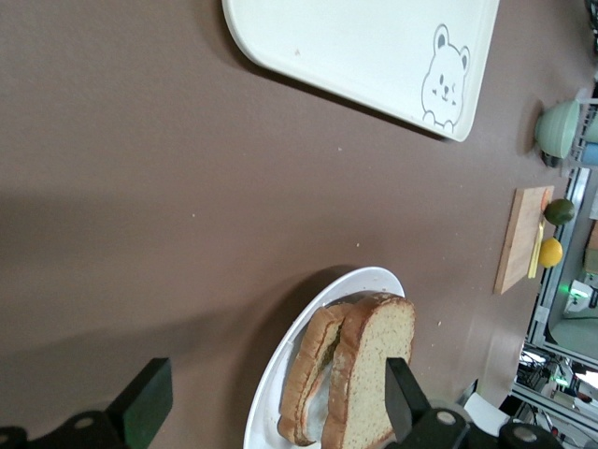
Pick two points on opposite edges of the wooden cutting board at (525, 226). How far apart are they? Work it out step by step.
Real size ≈ 22.9 cm
Edges: (512, 284), (535, 188)
Size in pixels = √((535 − 512)² + (284 − 188)²) = 99 px
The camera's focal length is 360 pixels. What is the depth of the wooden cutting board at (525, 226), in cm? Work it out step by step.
Distance = focal length × real size / size in pixels = 360 × 22.9 / 99 = 83.3 cm
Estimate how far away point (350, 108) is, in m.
0.29
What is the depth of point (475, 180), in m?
0.55
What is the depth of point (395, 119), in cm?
34.8
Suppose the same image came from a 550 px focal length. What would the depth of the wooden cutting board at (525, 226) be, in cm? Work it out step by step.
Distance = focal length × real size / size in pixels = 550 × 22.9 / 99 = 127.2 cm
